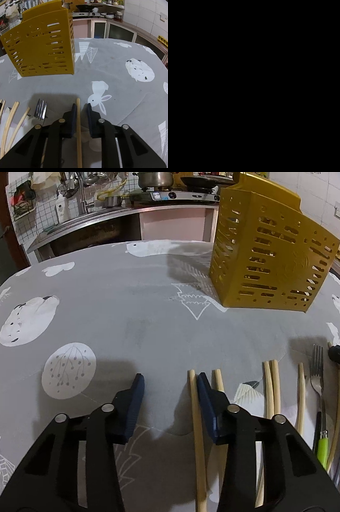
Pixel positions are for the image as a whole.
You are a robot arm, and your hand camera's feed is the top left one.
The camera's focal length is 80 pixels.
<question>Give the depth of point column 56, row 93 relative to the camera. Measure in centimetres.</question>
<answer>14.2 cm</answer>
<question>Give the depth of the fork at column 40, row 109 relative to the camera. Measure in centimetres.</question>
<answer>11.7 cm</answer>
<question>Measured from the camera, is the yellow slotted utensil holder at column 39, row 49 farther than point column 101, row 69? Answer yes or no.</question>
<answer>no</answer>
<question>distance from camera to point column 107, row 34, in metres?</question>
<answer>1.157 m</answer>
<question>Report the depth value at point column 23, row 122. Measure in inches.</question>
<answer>4.0 in</answer>
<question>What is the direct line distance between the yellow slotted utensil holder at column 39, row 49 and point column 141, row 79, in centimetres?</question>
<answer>23.4 cm</answer>
